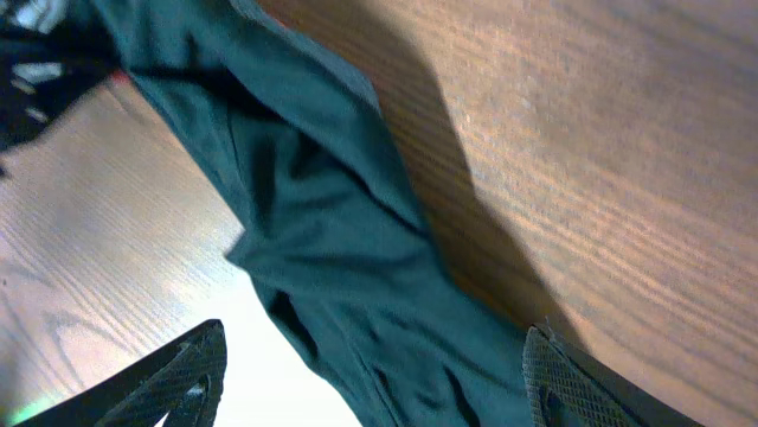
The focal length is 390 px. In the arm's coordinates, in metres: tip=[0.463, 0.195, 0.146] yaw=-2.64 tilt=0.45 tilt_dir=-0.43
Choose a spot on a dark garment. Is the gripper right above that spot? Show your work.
Dark garment: pixel (312, 178)
Spot straight below the gripper: (441, 256)
Error right in the picture ~ -0.080 m
Error up in the picture ~ 0.045 m
Picture right, in the arm's axes = (cos(yaw), sin(yaw)) = (cos(-2.64), sin(-2.64)) = (-0.877, -0.481)
Picture up, in the arm's axes = (-sin(yaw), cos(yaw)) = (0.481, -0.877)
Move = error right * picture right + error up * picture up = -0.080 * (-0.877, -0.481) + 0.045 * (0.481, -0.877) = (0.092, -0.001) m
New position = tip + move = (0.463, 0.195) + (0.092, -0.001) = (0.555, 0.194) m
Distance to move = sqrt(0.092**2 + (-0.001)**2) = 0.092 m
Lined up (within 0.02 m)? 0.092 >= 0.02, so no
